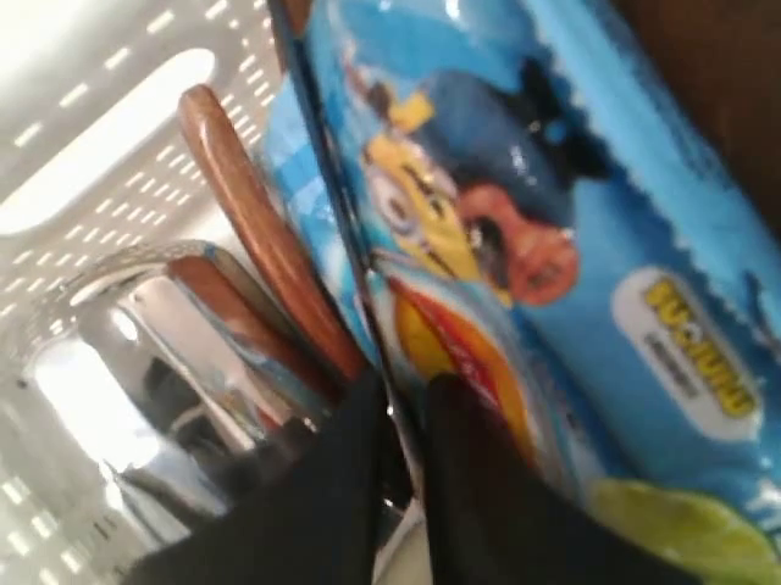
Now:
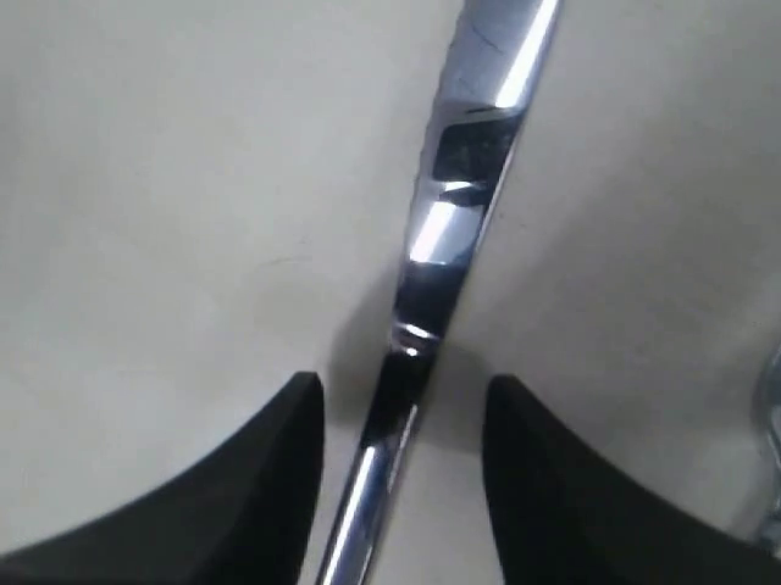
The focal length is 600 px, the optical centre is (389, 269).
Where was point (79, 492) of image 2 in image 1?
out of view
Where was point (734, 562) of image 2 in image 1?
on the gripper
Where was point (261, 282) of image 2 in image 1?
out of view
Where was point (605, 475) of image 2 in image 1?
on the gripper
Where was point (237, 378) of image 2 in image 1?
out of view
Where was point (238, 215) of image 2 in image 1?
out of view
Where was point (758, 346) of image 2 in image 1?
out of view
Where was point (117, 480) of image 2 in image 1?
out of view
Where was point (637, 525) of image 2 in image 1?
on the gripper
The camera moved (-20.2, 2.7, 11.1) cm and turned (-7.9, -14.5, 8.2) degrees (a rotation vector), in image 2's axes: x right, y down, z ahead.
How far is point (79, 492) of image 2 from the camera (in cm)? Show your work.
Same point in image 1: out of view, so can't triangulate
Depth by eye ≈ 15.3 cm
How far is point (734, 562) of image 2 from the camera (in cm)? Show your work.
Same point in image 1: it moves with the camera, so can't triangulate
Depth by eye ≈ 5.9 cm
